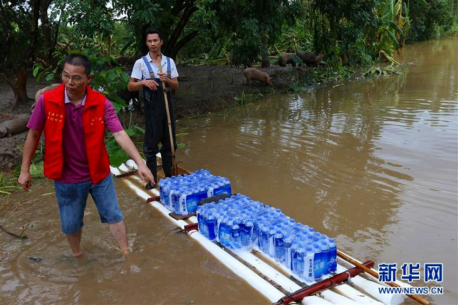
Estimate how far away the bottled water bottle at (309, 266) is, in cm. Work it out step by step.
Opposite edges: (308, 244), (309, 282)
Real size ≈ 30.7 cm
Size in pixels = √((309 - 308)² + (282 - 244)²) = 38 px
Focal length ≈ 410 px
Depth = focal length · real size / size in pixels = 410 · 30.7 / 38 = 331.2 cm
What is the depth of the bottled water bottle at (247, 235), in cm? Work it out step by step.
Opposite edges: (247, 219), (246, 248)
Real size ≈ 27.9 cm
Size in pixels = √((247 - 246)² + (248 - 219)²) = 29 px
Depth = focal length · real size / size in pixels = 410 · 27.9 / 29 = 394.4 cm
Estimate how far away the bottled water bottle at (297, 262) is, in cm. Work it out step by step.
Opposite edges: (300, 244), (299, 277)
Real size ≈ 27.1 cm
Size in pixels = √((300 - 299)² + (277 - 244)²) = 33 px
Depth = focal length · real size / size in pixels = 410 · 27.1 / 33 = 336.7 cm
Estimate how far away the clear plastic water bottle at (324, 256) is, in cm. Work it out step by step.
Opposite edges: (324, 240), (325, 274)
Real size ≈ 28.3 cm
Size in pixels = √((325 - 324)² + (274 - 240)²) = 34 px
Depth = focal length · real size / size in pixels = 410 · 28.3 / 34 = 341.3 cm
